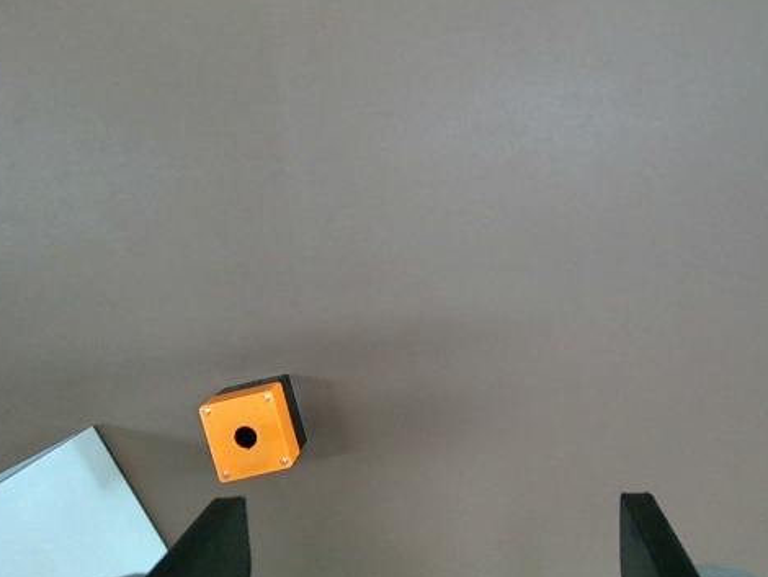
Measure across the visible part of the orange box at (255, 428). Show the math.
Real span ≈ 8.8 cm
Endpoints: (208, 441), (300, 417)
Apparent span = √((300 − 208)² + (441 − 417)²) = 95 px
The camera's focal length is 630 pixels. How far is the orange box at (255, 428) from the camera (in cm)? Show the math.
Distance = focal length × real span / apparent span = 630 × 8.8 / 95 = 58.4 cm
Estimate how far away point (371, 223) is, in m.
0.641
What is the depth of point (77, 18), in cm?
61.1
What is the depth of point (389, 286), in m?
0.649
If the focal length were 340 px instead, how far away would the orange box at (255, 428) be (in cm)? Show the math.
Distance = focal length × real span / apparent span = 340 × 8.8 / 95 = 31.5 cm
